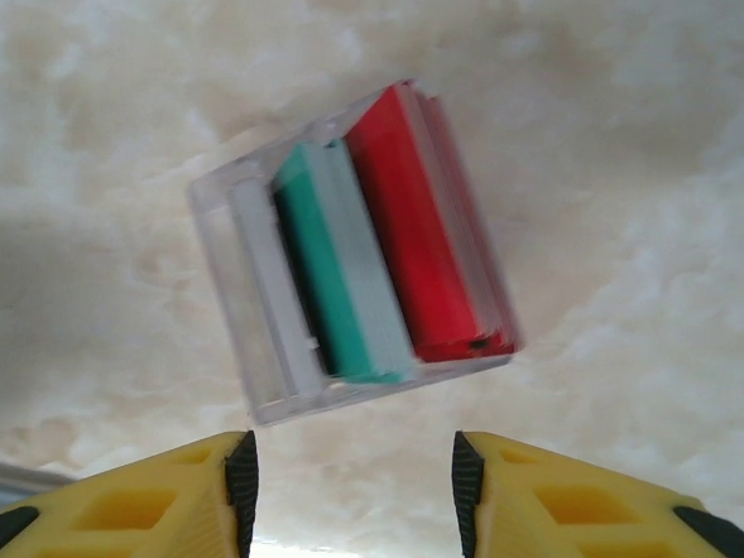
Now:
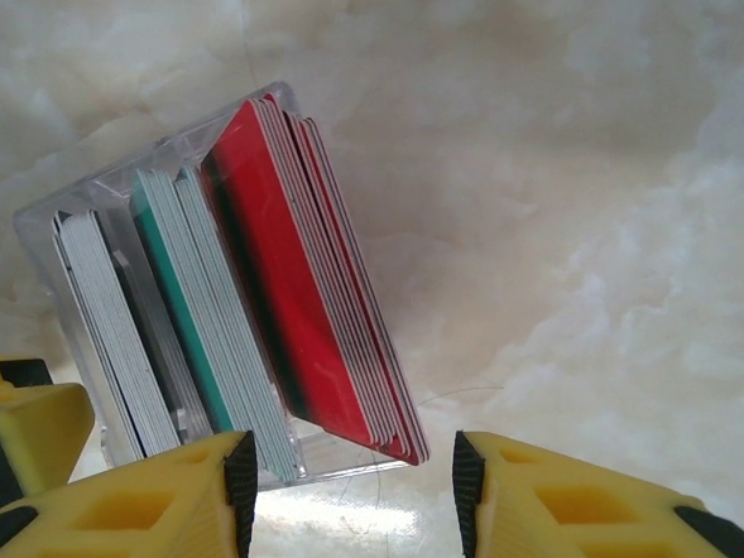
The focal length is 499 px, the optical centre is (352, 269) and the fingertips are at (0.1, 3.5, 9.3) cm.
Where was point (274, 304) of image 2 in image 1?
[401, 246]
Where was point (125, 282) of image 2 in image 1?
[277, 232]
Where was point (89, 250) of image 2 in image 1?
[253, 205]
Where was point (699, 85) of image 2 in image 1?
[721, 96]
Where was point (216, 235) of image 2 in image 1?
[358, 191]
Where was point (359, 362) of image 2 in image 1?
[473, 280]
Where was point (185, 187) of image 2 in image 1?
[333, 154]
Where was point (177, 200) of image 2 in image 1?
[328, 163]
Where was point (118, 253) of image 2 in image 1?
[272, 210]
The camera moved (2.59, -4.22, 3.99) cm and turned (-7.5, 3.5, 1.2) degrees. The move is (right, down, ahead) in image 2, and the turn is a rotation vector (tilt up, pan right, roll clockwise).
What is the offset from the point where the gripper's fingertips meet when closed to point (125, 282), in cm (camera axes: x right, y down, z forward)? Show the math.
In image 1: (277, 232)
Lens distortion: small
Without the rotation = (277, 232) rotated by (7.5, -3.5, -1.2) degrees = (242, 166)
Parallax in x = 242 - 125 = 117 px
Pixels from centre = 242 - 352 = -110 px
Depth = (focal length * move right - pixels from centre * move ahead) / parallax = (499 * 2.59 - (-110) * 3.99) / 117 = (1292.41 - (-438.9)) / 117 = 1731.31 / 117 = 14.8 cm
Right of the camera = (x - centre x) * depth / focal length = (125 - 352) * 14.8 / 499 = -6.7 cm
Down from the camera = (y - centre y) * depth / focal length = (282 - 269) * 14.8 / 499 = 0.4 cm
Offset = (right, down, depth) - fingertips = (-6.7, 0.4, 14.8) - (0.1, 3.5, 9.3) = (-6.8, -3.1, 5.5) cm
Between the fingers? no
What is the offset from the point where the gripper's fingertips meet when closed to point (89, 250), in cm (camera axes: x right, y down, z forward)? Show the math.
In image 1: (253, 205)
Lens distortion: small
Without the rotation = (253, 205) rotated by (7.5, -3.5, -1.2) degrees = (216, 138)
Parallax in x = 216 - 89 = 127 px
Pixels from centre = 216 - 352 = -136 px
Depth = (focal length * move right - pixels from centre * move ahead) / parallax = (499 * 2.59 - (-136) * 3.99) / 127 = (1292.41 - (-542.64)) / 127 = 1835.05 / 127 = 14.4 cm
Right of the camera = (x - centre x) * depth / focal length = (89 - 352) * 14.4 / 499 = -7.6 cm
Down from the camera = (y - centre y) * depth / focal length = (250 - 269) * 14.4 / 499 = -0.5 cm
Offset = (right, down, depth) - fingertips = (-7.6, -0.5, 14.4) - (0.1, 3.5, 9.3) = (-7.7, -4.0, 5.1) cm
Between the fingers? no
